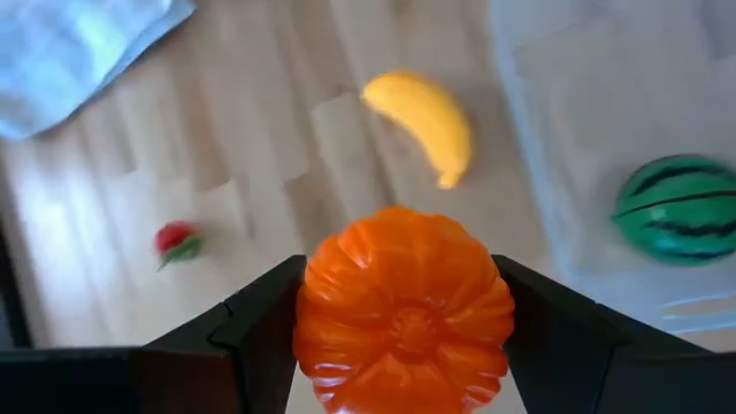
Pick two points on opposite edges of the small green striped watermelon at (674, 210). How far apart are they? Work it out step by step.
True span ≈ 6.3 cm
Endpoints: (674, 156), (674, 263)
Span in the image = 263 - 156 = 107 px
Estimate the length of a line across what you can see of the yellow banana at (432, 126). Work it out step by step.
True span ≈ 8.7 cm
Endpoints: (386, 73), (467, 166)
Span in the image = sqrt((467 - 386)^2 + (166 - 73)^2) = 123 px
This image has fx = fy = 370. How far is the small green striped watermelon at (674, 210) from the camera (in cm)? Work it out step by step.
Distance = focal length * true span / span in the image = 370 * 6.3 / 107 = 21.8 cm
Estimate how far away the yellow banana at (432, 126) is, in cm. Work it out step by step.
Distance = focal length * true span / span in the image = 370 * 8.7 / 123 = 26.2 cm
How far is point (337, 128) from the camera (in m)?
0.293
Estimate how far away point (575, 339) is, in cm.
6.8
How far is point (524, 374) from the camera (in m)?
0.086
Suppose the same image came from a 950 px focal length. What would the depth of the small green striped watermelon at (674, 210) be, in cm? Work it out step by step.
Distance = focal length * true span / span in the image = 950 * 6.3 / 107 = 55.9 cm
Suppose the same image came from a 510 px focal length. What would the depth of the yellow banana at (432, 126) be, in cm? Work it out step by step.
Distance = focal length * true span / span in the image = 510 * 8.7 / 123 = 36.1 cm
